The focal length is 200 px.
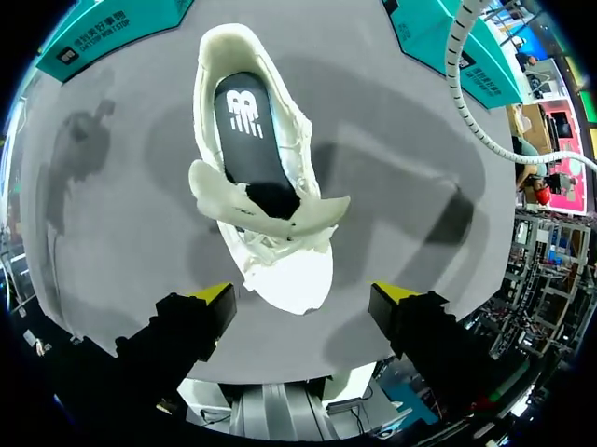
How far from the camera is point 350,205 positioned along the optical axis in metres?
0.250

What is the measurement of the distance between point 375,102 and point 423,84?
14.3 centimetres

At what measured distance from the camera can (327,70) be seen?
22.2 cm

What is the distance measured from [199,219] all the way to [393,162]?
0.269 m

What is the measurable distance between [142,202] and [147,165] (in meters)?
0.048

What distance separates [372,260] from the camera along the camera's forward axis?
26.7 cm

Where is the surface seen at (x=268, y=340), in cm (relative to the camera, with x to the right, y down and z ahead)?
(-5.1, 18.7, 24.6)

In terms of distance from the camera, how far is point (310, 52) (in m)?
0.214

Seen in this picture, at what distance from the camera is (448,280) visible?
12.56 inches

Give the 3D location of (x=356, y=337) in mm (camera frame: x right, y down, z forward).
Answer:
(92, 210, 280)

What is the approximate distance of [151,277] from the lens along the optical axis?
202 millimetres

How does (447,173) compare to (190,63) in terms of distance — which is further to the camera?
(447,173)

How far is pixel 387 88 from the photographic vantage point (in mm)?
244

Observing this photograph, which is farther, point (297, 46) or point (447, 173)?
point (447, 173)

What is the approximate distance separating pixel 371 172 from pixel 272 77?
177 millimetres

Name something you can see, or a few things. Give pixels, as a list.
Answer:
- insole (253, 140)

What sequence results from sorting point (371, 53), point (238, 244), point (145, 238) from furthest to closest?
point (371, 53) > point (145, 238) > point (238, 244)

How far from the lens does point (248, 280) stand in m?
0.184
